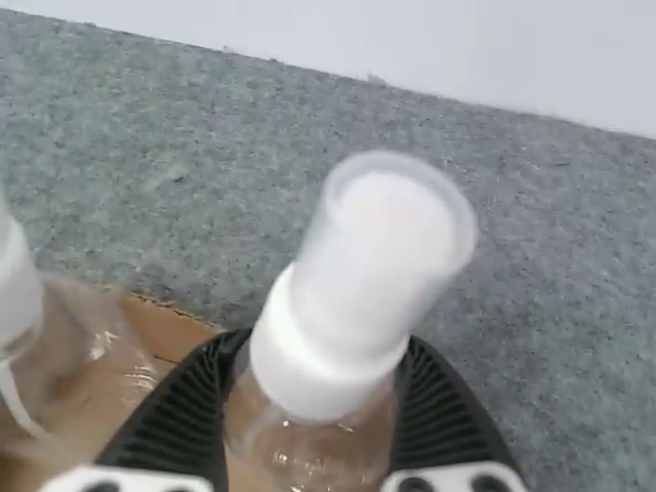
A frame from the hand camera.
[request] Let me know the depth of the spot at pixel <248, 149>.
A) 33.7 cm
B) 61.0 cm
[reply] A)
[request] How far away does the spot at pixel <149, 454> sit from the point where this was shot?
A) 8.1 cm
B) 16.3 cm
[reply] A)
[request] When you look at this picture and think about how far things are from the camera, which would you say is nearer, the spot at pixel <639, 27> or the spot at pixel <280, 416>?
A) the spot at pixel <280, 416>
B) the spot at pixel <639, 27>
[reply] A)
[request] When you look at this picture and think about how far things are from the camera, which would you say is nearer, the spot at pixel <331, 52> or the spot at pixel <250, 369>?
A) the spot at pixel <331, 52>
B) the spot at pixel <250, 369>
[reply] B)
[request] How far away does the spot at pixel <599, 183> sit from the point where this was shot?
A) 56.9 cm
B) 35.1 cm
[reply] B)
